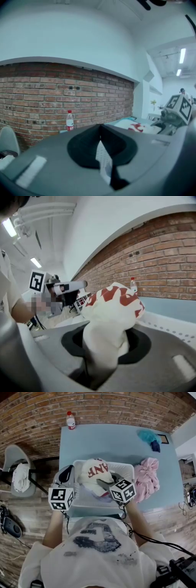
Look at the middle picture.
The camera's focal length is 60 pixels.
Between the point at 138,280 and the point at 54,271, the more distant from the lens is the point at 54,271.
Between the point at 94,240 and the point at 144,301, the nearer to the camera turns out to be the point at 144,301.
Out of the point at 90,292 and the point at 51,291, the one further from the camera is the point at 90,292.
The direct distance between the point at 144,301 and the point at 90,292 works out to 142.5 centimeters.
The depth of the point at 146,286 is 45.3 centimeters.
